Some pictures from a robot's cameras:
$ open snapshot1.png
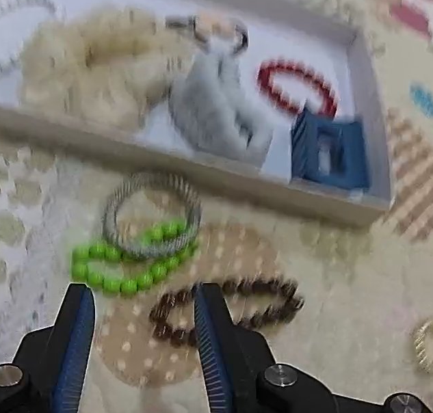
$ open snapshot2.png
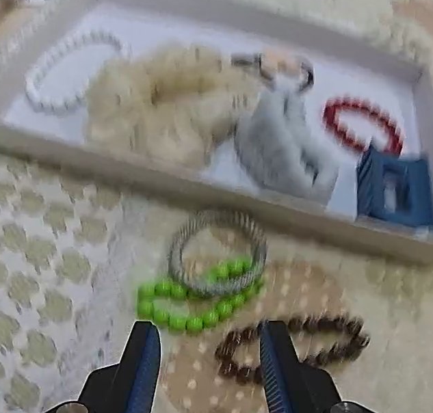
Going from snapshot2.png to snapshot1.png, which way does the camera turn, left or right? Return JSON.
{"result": "right"}
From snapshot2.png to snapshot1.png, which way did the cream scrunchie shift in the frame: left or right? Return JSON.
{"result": "left"}
